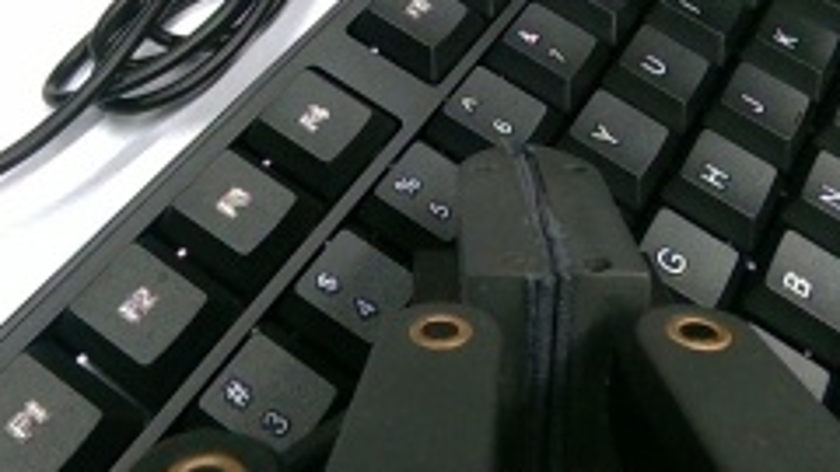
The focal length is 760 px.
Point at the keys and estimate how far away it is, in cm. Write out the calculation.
Location: (621, 138)
Edge pixels: (578, 123), (656, 175)
Size in the image = sqrt((656 - 578)^2 + (175 - 123)^2) = 94 px
Physical size: about 1.6 cm
Distance = focal length * physical size / size in the image = 760 * 1.6 / 94 = 12.9 cm
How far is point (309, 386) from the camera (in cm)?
10.0
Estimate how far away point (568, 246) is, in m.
0.080
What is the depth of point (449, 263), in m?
0.087
